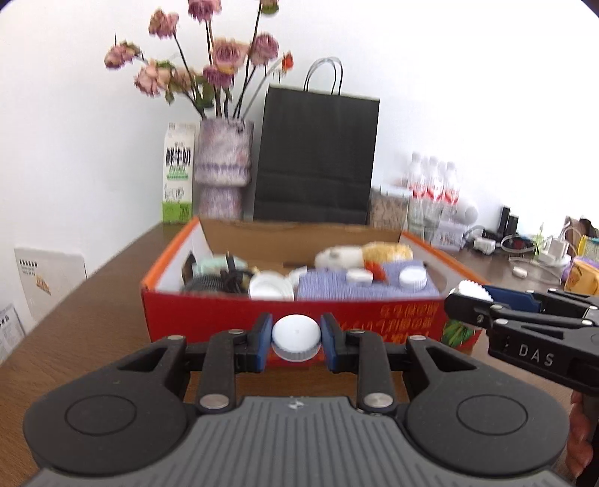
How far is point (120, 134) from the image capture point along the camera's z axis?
61.6 cm

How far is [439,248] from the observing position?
64.4 cm

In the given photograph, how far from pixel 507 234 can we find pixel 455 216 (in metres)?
0.261

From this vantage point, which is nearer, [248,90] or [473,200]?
[248,90]

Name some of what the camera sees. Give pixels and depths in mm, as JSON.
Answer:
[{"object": "ribbed cap", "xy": [473, 290], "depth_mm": 180}, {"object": "red box", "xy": [210, 315], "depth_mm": 189}, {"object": "small white cap", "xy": [296, 336], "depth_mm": 126}, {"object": "tabletop", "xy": [86, 318], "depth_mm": 234}]

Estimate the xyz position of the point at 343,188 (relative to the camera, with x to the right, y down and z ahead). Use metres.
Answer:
(0.102, -0.137, 0.607)

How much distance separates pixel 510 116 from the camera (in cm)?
66.9

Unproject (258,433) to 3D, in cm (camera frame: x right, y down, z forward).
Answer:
(-0.8, 3.7, 4.8)

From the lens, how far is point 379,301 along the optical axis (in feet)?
0.671

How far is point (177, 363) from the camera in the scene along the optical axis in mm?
79

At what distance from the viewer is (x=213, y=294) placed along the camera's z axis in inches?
9.77

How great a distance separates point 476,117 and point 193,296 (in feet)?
2.991

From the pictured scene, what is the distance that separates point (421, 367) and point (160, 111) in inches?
30.90

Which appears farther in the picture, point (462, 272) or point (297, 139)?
point (297, 139)

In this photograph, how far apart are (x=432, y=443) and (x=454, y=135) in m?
0.869

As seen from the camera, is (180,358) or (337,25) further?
(337,25)

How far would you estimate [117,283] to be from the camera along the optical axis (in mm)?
318

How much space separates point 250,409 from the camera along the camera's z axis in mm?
55
